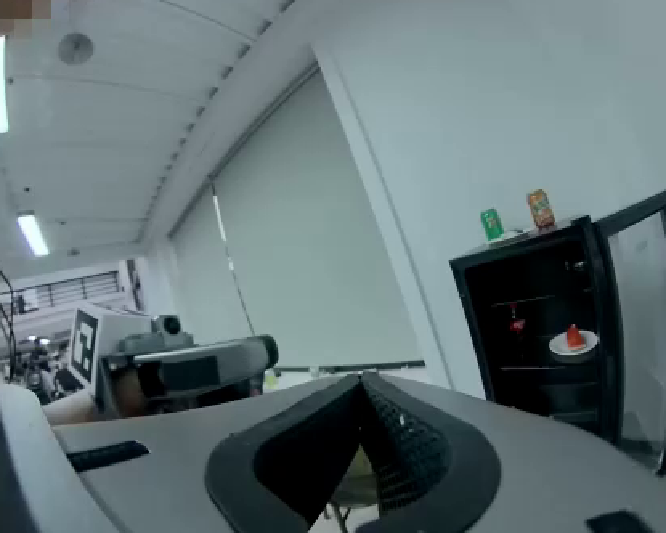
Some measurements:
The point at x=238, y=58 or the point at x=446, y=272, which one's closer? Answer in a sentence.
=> Between the point at x=238, y=58 and the point at x=446, y=272, the nearer to the camera turns out to be the point at x=446, y=272.
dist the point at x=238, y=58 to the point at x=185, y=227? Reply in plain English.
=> Straight-line distance, the point at x=238, y=58 to the point at x=185, y=227: 2.25 metres.
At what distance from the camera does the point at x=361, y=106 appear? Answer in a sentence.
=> The camera sees the point at x=361, y=106 at a depth of 1.12 metres.
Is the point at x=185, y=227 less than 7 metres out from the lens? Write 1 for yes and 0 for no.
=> 1
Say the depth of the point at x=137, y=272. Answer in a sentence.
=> Along the camera's viewing axis, the point at x=137, y=272 is 4.26 metres out.
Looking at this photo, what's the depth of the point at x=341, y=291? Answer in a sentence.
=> The distance between the lens and the point at x=341, y=291 is 1.55 metres.
